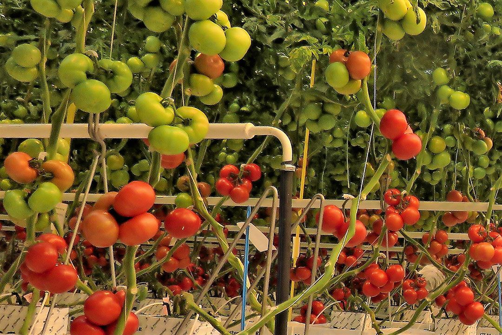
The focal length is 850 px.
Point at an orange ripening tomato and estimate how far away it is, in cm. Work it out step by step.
Pixel: (60, 174)
Endpoints: (47, 161), (70, 187)
Size in pixels = sqrt((70 - 47)^2 + (187 - 161)^2) = 35 px
True size: about 6.3 cm
Depth = focal length * true size / size in pixels = 850 * 6.3 / 35 = 153.0 cm
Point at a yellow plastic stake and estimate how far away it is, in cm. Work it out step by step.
Pixel: (301, 195)
Endpoints: (289, 318), (313, 59)
Size in pixels = sqrt((313 - 289)^2 + (318 - 59)^2) = 260 px
True size: about 71.3 cm
Depth = focal length * true size / size in pixels = 850 * 71.3 / 260 = 233.1 cm
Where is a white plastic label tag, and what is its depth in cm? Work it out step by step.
Pixel: (257, 238)
Endpoints: (241, 222), (272, 250)
Size in pixels = sqrt((272 - 241)^2 + (250 - 222)^2) = 42 px
True size: about 9.1 cm
Depth = focal length * true size / size in pixels = 850 * 9.1 / 42 = 184.2 cm
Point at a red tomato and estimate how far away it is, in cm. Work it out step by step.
Pixel: (134, 199)
Endpoints: (114, 209), (153, 189)
Size in pixels = sqrt((153 - 114)^2 + (209 - 189)^2) = 44 px
True size: about 7.5 cm
Depth = focal length * true size / size in pixels = 850 * 7.5 / 44 = 144.9 cm
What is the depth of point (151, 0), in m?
1.504
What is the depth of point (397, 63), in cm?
238.6
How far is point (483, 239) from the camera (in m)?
2.830
